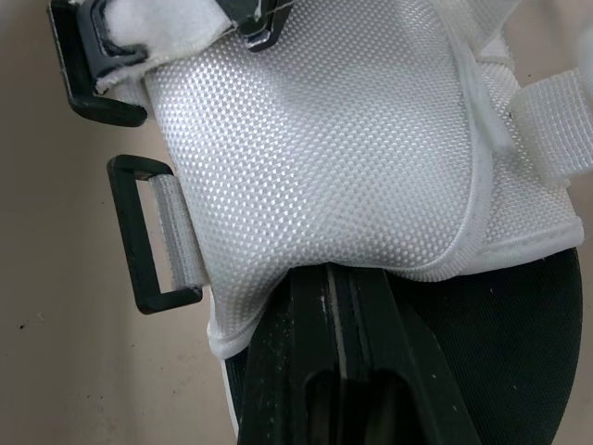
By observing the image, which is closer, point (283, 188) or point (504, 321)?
point (283, 188)

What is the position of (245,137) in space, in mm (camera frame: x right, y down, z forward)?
(-11, -18, 73)

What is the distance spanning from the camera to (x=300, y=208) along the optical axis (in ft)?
0.222

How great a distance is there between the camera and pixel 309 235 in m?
0.067

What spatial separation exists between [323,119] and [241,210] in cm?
2.5

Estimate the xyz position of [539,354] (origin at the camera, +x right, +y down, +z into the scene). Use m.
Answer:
(0.060, 0.032, 0.090)

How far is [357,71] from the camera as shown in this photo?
0.080 m

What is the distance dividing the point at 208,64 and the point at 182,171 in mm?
23

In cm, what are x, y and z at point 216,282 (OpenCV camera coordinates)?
(-1.7, 1.2, 7.4)

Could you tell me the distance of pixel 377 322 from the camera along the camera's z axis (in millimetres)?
62

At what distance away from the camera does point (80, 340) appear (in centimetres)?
10.4

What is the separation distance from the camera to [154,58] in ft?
0.240

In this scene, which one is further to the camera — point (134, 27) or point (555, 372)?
point (555, 372)

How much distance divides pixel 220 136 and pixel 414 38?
53 mm

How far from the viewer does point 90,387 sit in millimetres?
99

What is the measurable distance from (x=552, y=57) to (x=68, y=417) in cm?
18.6

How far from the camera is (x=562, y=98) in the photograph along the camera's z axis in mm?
82

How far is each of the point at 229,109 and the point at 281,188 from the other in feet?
0.068

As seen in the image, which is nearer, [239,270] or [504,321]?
[239,270]

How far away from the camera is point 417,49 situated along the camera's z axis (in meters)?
0.086
